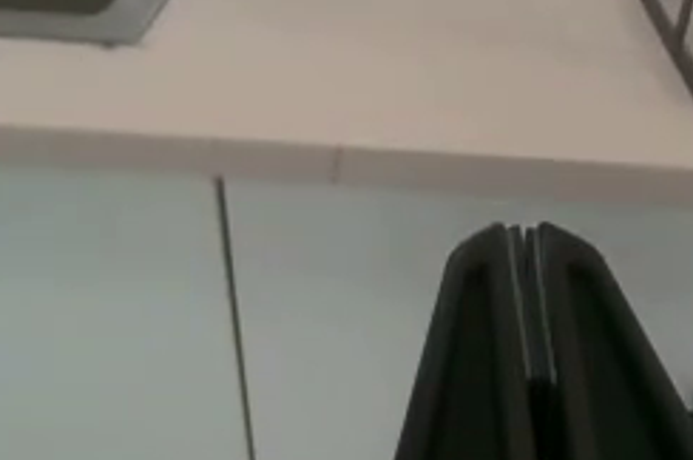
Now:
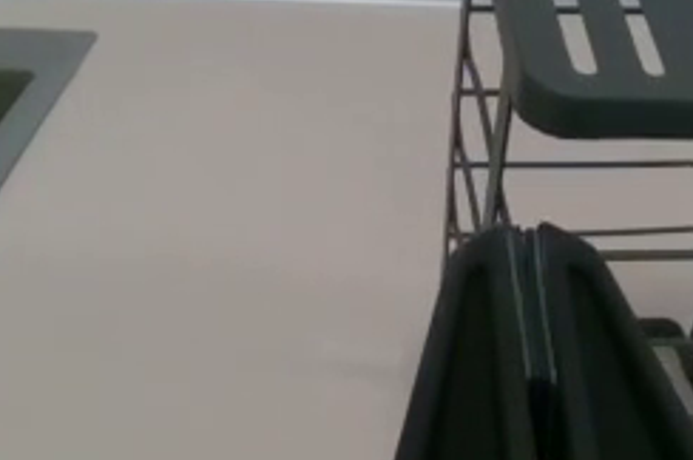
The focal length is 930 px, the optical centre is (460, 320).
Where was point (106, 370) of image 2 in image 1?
out of view
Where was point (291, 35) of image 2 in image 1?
out of view
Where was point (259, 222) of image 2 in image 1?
out of view
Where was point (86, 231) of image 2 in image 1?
out of view
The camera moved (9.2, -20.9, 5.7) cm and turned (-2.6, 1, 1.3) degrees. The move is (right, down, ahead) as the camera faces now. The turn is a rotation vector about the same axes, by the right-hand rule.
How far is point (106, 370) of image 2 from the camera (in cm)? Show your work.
Match in image 1: out of view, so can't triangulate
Estimated depth ≈ 38.5 cm
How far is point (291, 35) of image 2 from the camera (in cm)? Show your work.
Match in image 1: out of view, so can't triangulate
Estimated depth ≈ 63.1 cm
